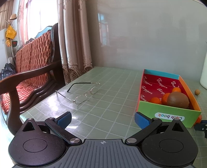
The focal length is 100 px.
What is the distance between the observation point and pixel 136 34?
0.47m

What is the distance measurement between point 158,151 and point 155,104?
148 mm

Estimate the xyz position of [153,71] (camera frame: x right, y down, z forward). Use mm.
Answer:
(207, -71, 360)

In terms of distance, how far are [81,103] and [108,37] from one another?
0.48 meters

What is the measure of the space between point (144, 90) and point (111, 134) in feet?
0.71

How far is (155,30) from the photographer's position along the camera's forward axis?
410mm

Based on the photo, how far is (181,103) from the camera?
0.17 m

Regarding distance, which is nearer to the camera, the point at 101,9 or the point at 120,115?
the point at 120,115

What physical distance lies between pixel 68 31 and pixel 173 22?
626 millimetres

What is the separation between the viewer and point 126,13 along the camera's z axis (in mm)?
432

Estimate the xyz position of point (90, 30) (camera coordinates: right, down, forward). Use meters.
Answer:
(-0.091, -0.410, 0.589)

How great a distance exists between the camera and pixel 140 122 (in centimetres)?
11.3

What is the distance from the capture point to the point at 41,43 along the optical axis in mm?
668

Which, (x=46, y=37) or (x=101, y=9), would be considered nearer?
(x=101, y=9)

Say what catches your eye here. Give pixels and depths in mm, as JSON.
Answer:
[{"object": "wooden chair", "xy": [32, 72], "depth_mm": 463}, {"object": "eyeglasses", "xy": [84, 93], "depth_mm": 341}]

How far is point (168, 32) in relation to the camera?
0.38m

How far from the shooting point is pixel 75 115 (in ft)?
0.80

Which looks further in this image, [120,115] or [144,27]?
[144,27]
